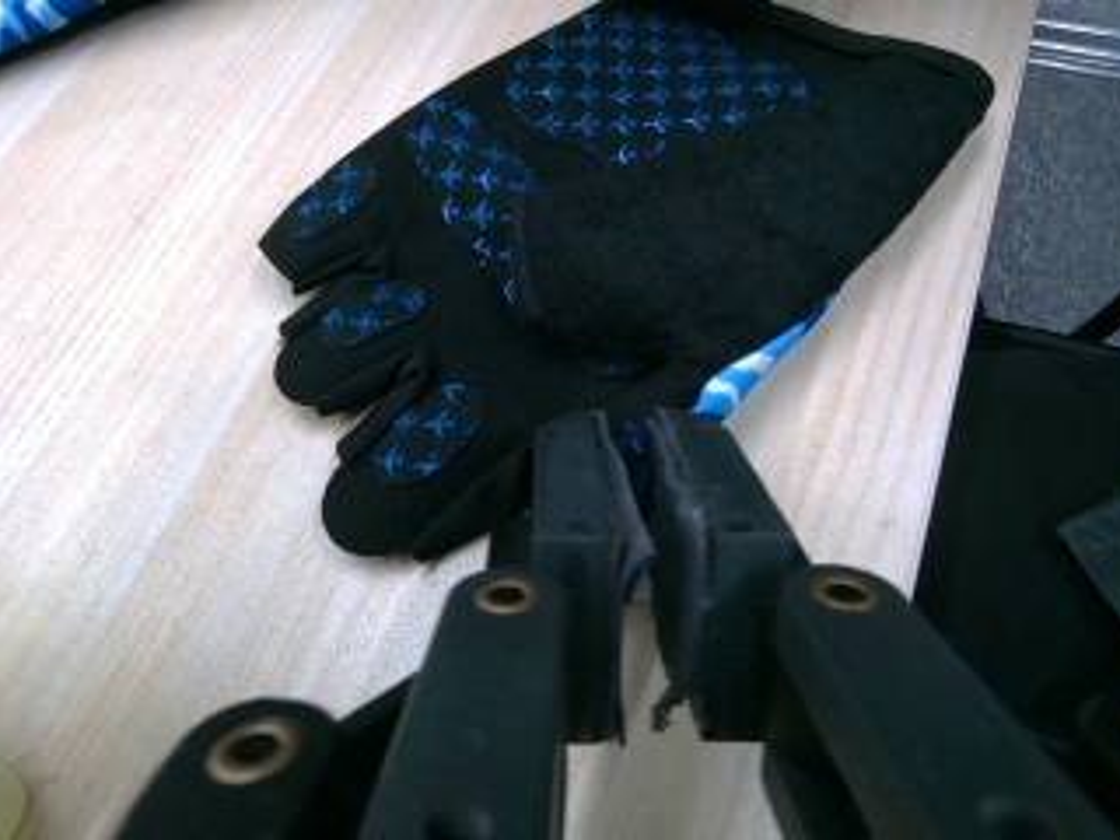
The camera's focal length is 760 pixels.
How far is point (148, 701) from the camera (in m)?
0.109
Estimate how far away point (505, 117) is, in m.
0.135
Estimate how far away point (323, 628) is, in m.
0.112
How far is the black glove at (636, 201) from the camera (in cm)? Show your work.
Actual size ≈ 12.4 cm
Edges: (308, 404), (895, 42)
Size in the image = √((895 - 308)² + (404 - 42)²) = 690 px
Depth = focal length · actual size / size in the image = 760 · 12.4 / 690 = 13.7 cm
